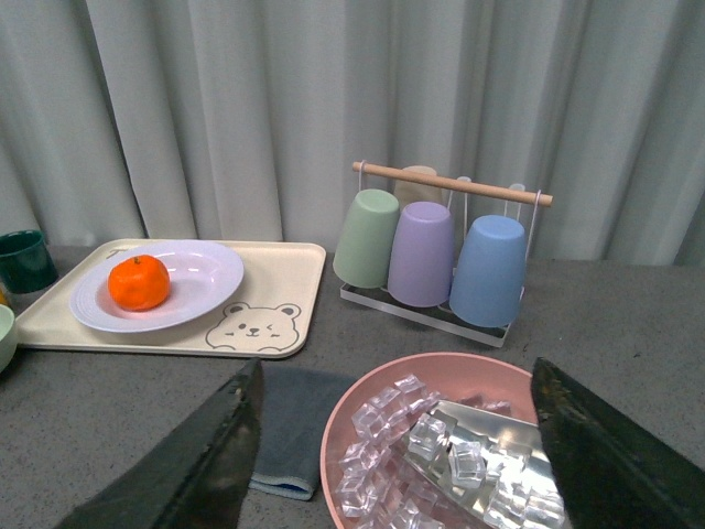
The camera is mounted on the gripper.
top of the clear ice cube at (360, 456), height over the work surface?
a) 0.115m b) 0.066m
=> b
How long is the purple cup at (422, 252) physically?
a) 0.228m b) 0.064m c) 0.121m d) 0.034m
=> c
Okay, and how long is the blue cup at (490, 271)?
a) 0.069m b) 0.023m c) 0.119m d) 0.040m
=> c
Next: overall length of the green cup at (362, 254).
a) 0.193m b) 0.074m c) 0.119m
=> c
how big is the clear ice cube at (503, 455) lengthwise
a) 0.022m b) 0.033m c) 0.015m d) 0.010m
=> b
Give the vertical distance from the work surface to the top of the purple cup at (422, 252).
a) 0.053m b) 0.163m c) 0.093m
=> b
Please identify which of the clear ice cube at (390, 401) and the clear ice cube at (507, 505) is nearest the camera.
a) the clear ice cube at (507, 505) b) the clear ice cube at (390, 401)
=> a
